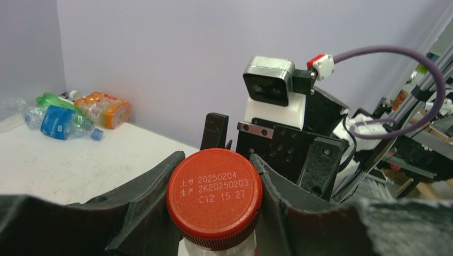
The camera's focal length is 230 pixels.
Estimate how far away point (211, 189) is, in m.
0.094
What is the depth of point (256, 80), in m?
0.206
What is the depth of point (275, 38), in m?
0.631
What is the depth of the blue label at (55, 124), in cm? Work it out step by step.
Real size ≈ 8.7 cm
Edge pixels: (52, 137), (61, 107)
Apparent size = sqrt((61 - 52)^2 + (137 - 107)^2) = 31 px
Distance from the camera = focal length * real size / apparent size = 230 * 8.7 / 31 = 64.5 cm
